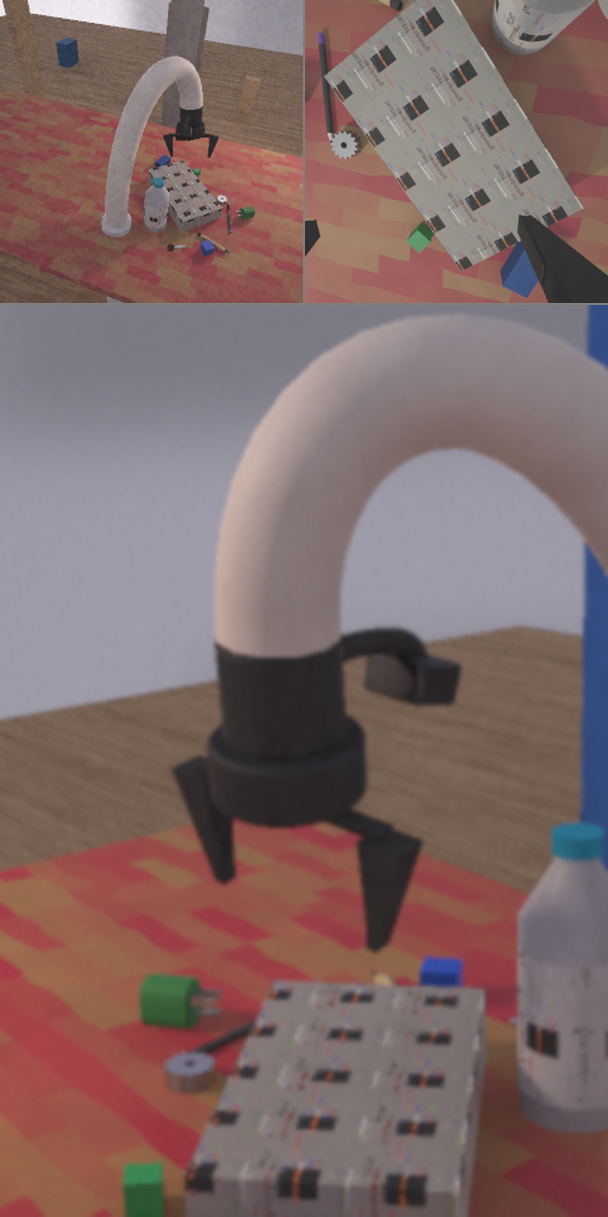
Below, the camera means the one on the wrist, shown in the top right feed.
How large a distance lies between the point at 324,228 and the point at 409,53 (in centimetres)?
25.3

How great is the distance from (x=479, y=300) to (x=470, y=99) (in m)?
0.260

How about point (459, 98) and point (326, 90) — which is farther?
point (326, 90)

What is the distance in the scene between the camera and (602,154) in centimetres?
25.5

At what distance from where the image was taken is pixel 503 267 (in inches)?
11.19

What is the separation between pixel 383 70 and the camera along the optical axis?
211 millimetres

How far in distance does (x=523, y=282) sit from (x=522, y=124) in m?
0.182

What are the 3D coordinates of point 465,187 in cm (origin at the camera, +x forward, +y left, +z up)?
(22.4, -0.9, -3.5)

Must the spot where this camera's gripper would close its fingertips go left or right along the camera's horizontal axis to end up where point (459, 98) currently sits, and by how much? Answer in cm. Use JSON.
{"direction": "right", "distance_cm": 2.3}

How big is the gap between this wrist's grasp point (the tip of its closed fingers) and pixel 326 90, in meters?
0.221

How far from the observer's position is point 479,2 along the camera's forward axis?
0.779 ft

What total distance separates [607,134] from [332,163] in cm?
32.3

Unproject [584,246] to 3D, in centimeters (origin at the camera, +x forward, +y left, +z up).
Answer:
(27.6, -15.1, -11.3)

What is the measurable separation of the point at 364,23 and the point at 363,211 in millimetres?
225

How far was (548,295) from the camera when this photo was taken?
90 mm

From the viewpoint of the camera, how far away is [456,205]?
9.00 inches

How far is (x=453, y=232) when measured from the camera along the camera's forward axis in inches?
9.22

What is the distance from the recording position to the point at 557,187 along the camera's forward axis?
217 mm

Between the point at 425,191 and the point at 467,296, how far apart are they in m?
0.173

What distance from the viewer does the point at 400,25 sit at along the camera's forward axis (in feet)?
0.664

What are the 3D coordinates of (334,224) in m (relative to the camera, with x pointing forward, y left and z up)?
(0.298, 0.163, -0.097)
